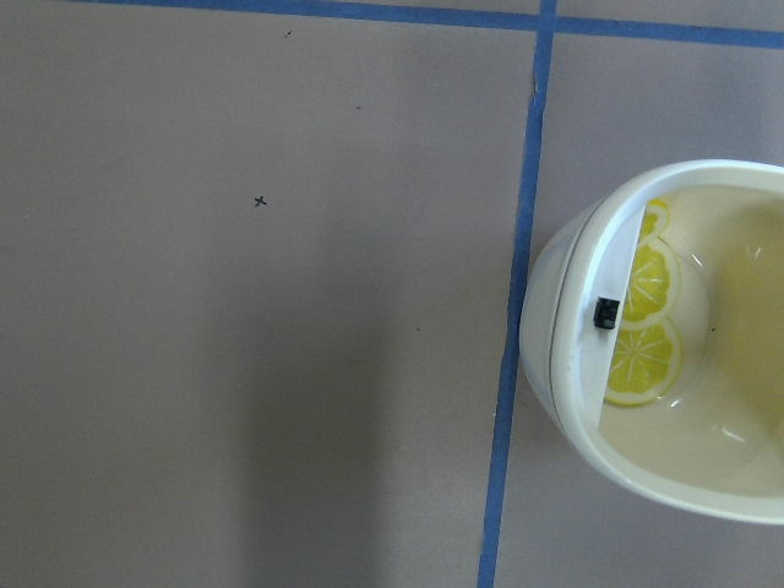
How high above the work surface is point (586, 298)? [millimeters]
135 mm.
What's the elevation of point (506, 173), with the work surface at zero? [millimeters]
0 mm.
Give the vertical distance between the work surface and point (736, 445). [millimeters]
46 mm.
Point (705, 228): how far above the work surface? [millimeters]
23 mm.
